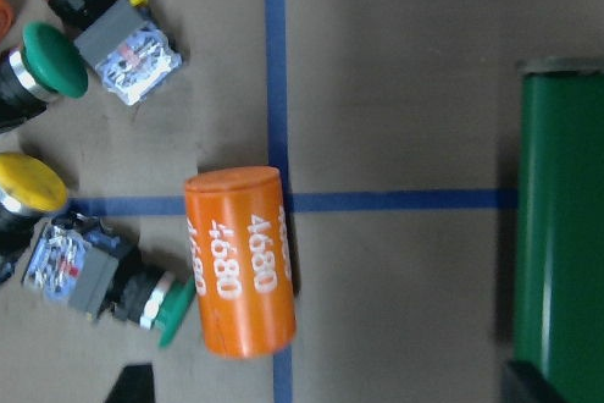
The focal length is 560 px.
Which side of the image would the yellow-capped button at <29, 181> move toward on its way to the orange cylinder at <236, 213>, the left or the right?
right

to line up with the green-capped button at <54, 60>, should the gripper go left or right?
left

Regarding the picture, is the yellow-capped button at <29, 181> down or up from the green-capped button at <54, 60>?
down

